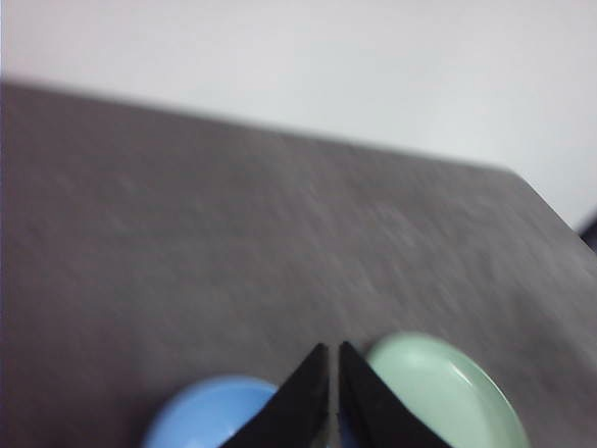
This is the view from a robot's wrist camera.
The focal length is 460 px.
Prompt: Work out where to send the fingers, relative to themselves, to reach the blue bowl at 196,422. [inches] Answer in JSON. Use signs: + is right and up and forward.
Response: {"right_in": -4.3, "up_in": -7.3, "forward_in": 7.4}

